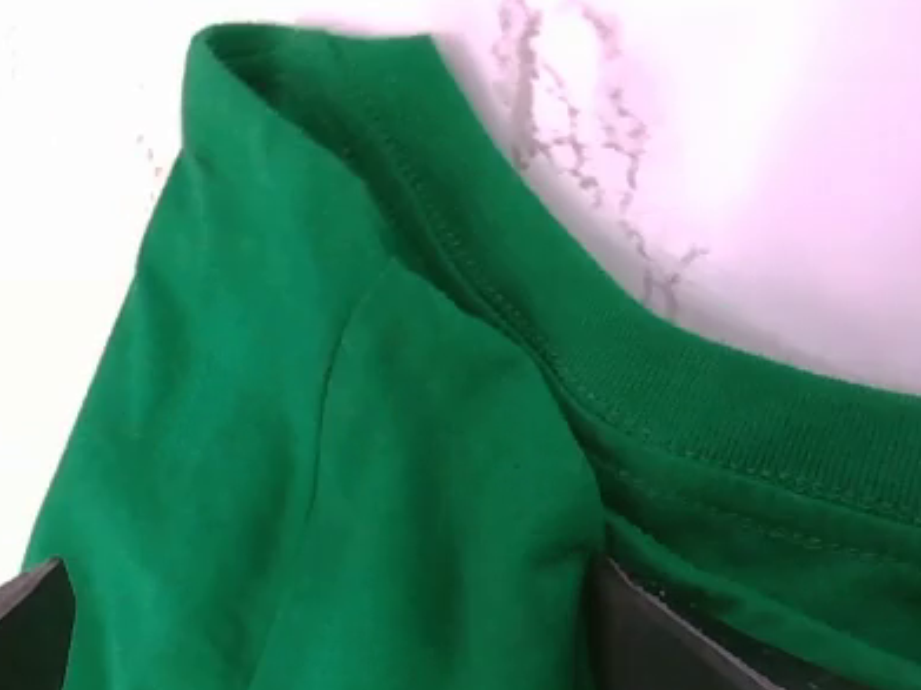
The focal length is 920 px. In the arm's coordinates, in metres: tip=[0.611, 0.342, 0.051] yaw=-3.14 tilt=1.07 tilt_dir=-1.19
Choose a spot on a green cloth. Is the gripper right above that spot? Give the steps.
Green cloth: at (375, 422)
Where the gripper would land: (356, 587)
Gap right in the image ~ 0.004 m
Gap up in the image ~ 0.027 m
Image right, in the arm's axes = (cos(yaw), sin(yaw)) = (cos(-3.14), sin(-3.14)) = (-1.000, -0.002)
Image up, in the arm's axes = (-sin(yaw), cos(yaw)) = (0.002, -1.000)
Move = gap right * image right + gap up * image up = 0.004 * (-1.000, -0.002) + 0.027 * (0.002, -1.000) = (-0.004, -0.027) m
Target = tip + move = (0.611, 0.342) + (-0.004, -0.027) = (0.607, 0.315) m
Distance to move = sqrt((-0.004)**2 + (-0.027)**2) = 0.027 m
Lined up (within 0.02 m)? 0.027 >= 0.02, so no
